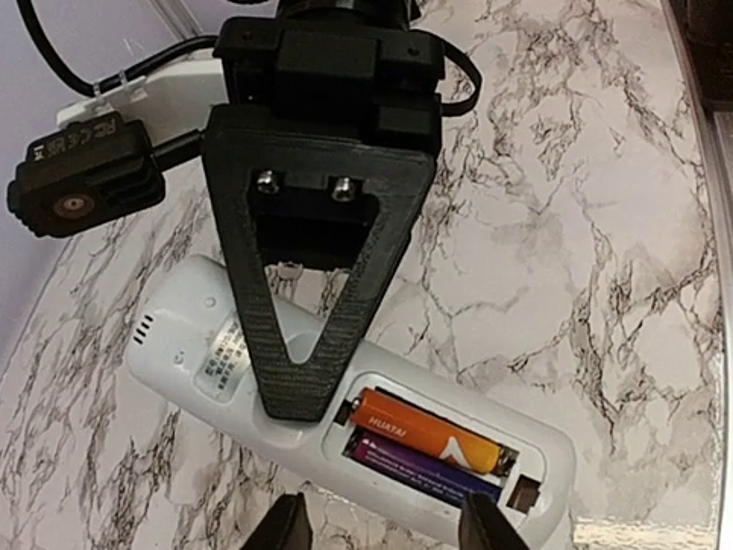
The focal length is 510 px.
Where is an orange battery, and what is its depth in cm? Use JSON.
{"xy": [380, 414], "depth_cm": 13.2}
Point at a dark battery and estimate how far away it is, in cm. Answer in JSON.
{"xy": [390, 459], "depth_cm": 13.0}
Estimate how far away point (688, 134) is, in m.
0.344
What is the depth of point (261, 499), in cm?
31.0
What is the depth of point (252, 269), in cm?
13.2
